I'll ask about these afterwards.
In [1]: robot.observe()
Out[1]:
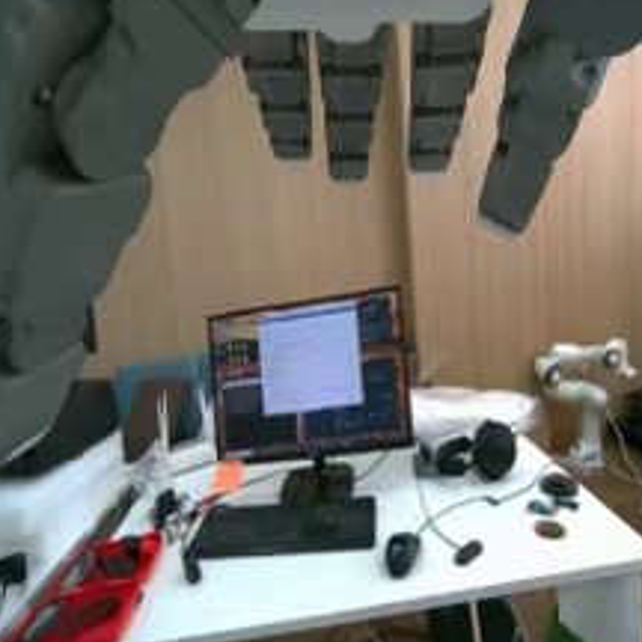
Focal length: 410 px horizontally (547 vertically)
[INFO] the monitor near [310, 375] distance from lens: 3.6 feet
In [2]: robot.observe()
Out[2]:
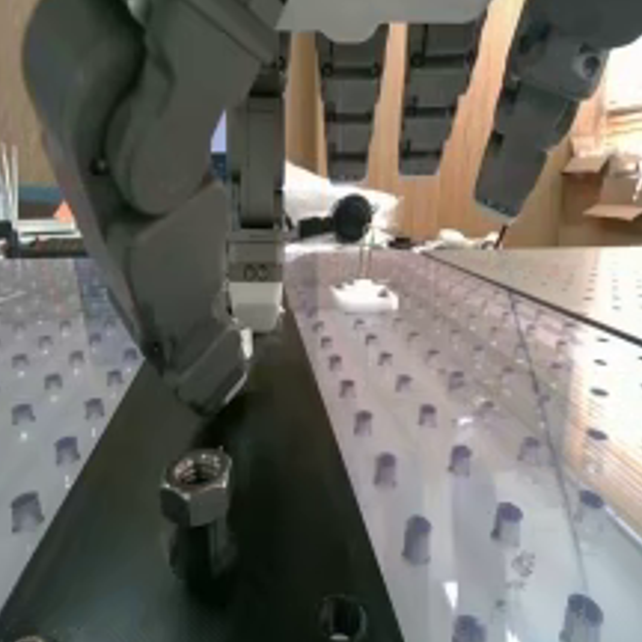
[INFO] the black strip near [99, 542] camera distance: 0.3 feet
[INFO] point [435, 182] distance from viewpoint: 9.0 feet
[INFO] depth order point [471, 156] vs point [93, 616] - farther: point [471, 156]
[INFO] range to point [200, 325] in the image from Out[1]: 8.9 feet
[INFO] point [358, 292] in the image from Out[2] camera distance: 0.9 feet
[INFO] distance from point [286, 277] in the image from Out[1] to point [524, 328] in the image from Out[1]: 5.1 feet
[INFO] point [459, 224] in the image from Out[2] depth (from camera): 9.3 feet
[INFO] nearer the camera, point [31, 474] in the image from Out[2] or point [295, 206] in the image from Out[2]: point [31, 474] in the image from Out[2]
